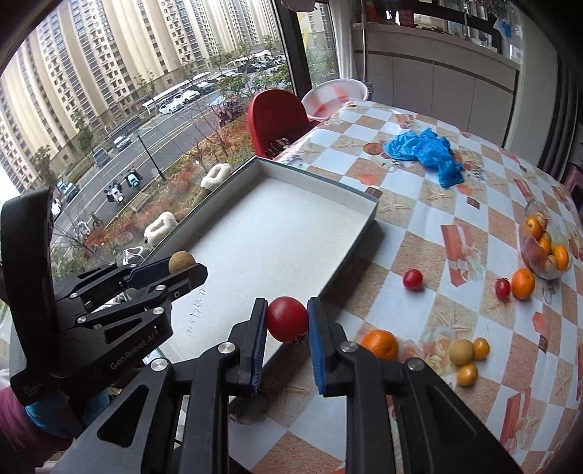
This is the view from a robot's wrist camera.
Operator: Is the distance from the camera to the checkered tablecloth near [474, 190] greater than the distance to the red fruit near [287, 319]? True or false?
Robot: true
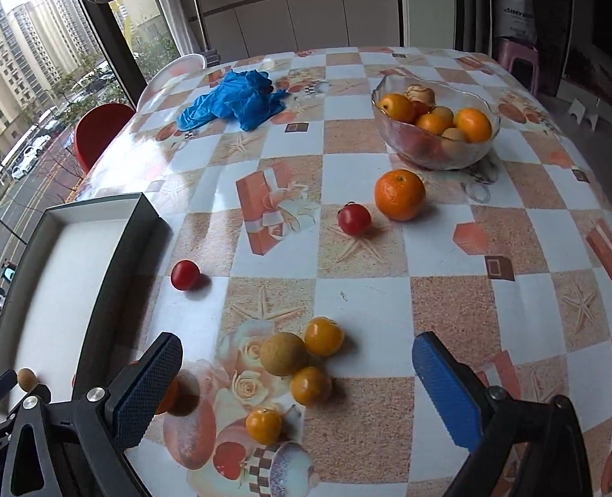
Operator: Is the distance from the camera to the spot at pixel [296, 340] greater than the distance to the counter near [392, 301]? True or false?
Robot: false
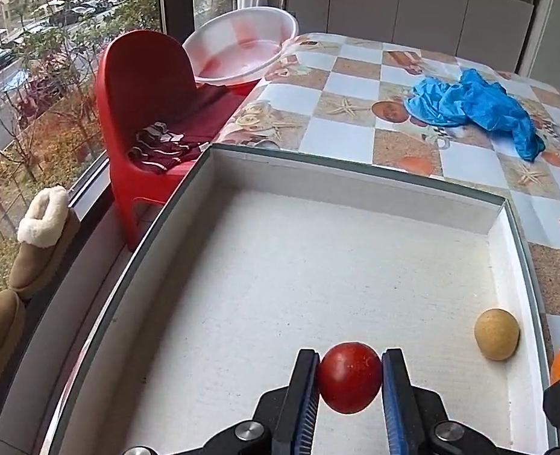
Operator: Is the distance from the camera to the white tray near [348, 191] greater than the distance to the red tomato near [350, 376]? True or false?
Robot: true
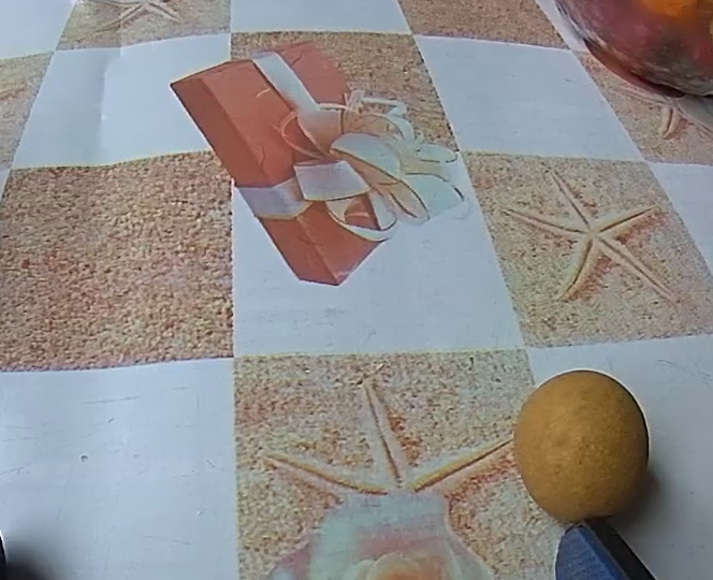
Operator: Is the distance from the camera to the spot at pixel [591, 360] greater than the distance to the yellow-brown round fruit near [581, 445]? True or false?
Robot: true
